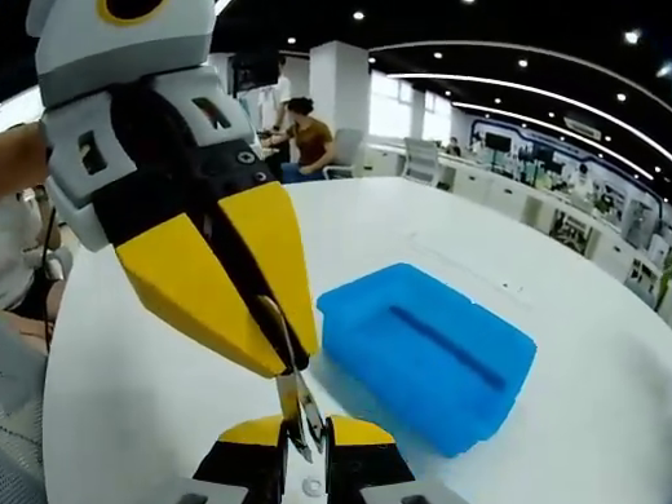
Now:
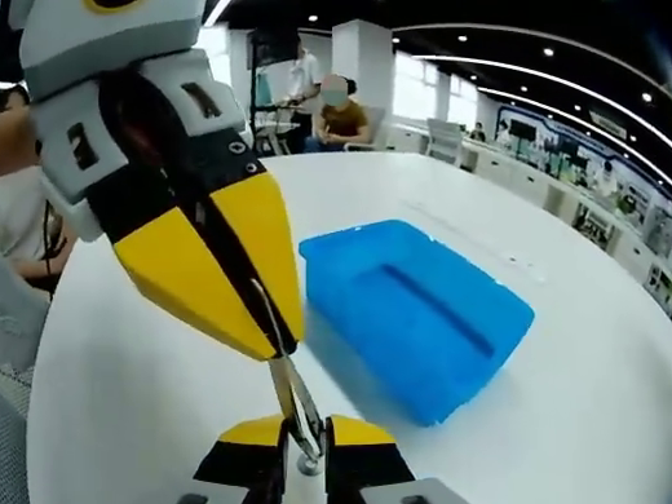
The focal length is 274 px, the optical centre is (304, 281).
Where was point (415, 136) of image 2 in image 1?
[392, 155]
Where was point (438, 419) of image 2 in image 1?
[457, 452]
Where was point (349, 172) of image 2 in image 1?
[336, 203]
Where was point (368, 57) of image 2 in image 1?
[345, 78]
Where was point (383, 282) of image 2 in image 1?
[392, 325]
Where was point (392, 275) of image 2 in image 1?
[400, 318]
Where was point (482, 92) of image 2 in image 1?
[456, 107]
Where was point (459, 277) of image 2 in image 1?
[465, 316]
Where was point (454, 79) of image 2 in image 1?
[428, 96]
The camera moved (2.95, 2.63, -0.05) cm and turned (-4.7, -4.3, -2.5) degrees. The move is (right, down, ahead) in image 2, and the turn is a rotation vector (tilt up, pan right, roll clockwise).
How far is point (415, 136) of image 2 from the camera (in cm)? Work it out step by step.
In image 1: (392, 155)
Lens distortion: too large to triangulate
Estimated depth: about 260.9 cm
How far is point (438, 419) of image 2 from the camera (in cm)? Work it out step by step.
In image 1: (457, 452)
Lens distortion: too large to triangulate
Estimated depth: about 13.6 cm
